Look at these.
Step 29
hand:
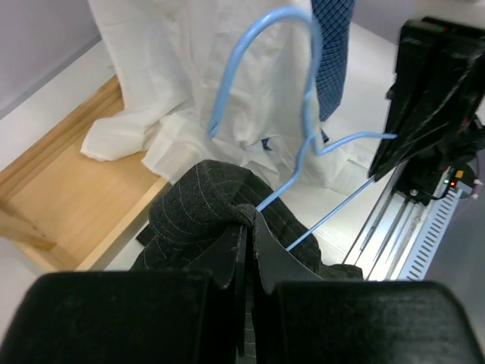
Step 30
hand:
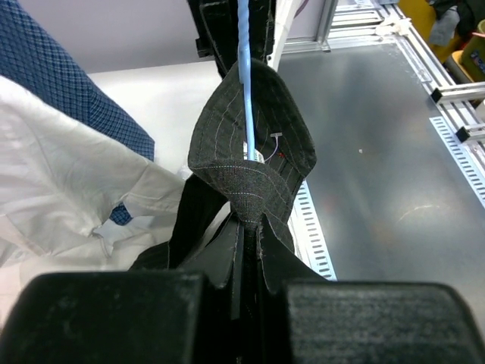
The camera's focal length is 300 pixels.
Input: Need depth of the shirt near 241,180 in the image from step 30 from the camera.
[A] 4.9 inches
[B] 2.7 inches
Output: A
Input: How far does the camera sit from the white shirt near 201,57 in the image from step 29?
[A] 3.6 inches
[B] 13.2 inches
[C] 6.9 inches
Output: B
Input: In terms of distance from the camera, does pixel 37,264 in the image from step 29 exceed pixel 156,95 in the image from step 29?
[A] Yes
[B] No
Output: B
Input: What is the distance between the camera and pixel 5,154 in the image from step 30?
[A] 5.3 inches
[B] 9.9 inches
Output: B
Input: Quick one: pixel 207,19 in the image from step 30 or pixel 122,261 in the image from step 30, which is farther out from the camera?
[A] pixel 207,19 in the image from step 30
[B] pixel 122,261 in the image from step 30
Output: B
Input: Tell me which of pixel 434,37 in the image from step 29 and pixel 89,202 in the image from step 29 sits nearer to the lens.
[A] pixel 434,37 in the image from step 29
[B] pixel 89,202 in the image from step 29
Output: A
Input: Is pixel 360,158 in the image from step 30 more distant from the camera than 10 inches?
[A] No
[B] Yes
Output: B
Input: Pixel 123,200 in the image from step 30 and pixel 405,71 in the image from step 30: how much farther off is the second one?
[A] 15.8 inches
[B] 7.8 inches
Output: A
